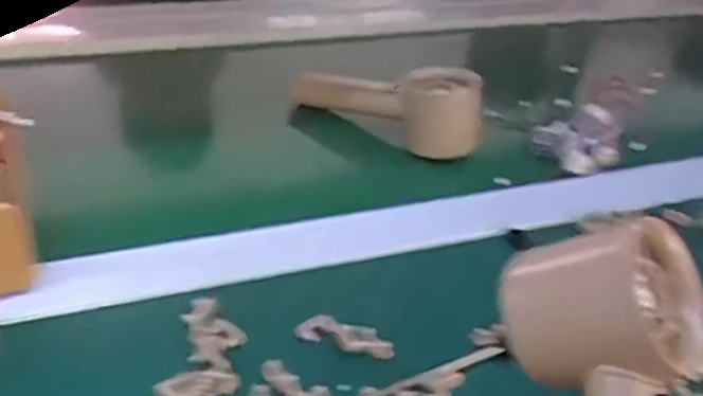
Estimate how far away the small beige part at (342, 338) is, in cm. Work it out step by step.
Endpoints: (298, 325), (394, 352)
Physical size ≈ 5.4 cm
Size in pixels = sqrt((394 - 298)^2 + (352 - 325)^2) = 100 px
Focal length ≈ 700 px
Depth = focal length * physical size / size in pixels = 700 * 5.4 / 100 = 37.8 cm
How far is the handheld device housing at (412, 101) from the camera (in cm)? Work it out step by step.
Endpoints: (292, 100), (482, 100)
Physical size ≈ 15.4 cm
Size in pixels = 482 - 292 = 190 px
Depth = focal length * physical size / size in pixels = 700 * 15.4 / 190 = 56.7 cm
